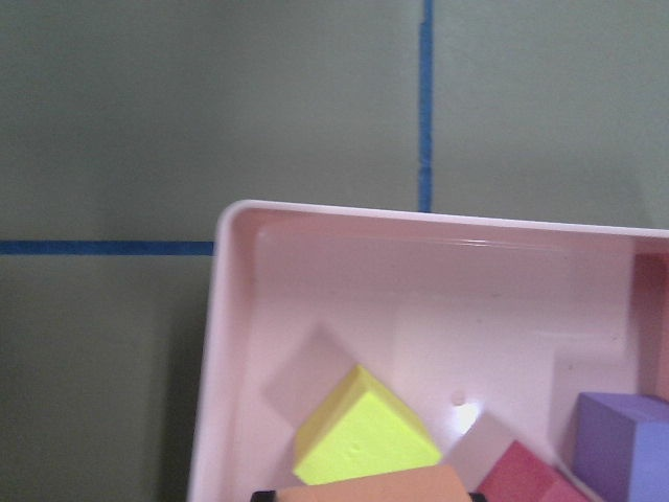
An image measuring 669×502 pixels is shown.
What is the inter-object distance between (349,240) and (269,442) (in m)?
0.15

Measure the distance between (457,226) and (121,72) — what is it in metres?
0.25

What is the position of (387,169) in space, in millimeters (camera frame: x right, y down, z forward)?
(37, -60, 349)

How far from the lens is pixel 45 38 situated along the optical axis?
1.081ft

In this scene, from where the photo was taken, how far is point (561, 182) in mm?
358

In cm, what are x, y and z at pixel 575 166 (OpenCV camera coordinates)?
(17.8, -6.4, 35.9)

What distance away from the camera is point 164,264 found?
1.101 ft

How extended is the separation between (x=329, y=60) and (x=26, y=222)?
23.7 centimetres

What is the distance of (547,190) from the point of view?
14.07 inches

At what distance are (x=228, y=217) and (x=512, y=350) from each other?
233 mm

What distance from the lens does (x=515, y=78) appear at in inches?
14.01

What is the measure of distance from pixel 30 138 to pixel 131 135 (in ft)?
0.22

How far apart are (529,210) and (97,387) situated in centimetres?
33.0

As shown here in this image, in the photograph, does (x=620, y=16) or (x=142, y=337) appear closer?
(x=142, y=337)

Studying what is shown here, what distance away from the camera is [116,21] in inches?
13.12

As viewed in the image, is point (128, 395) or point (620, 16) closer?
point (128, 395)

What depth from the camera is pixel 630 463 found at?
30.3cm

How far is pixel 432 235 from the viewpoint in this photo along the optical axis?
0.33m

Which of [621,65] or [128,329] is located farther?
[621,65]

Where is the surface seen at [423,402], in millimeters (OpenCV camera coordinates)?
(64, 106, 348)

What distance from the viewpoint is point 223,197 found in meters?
0.34
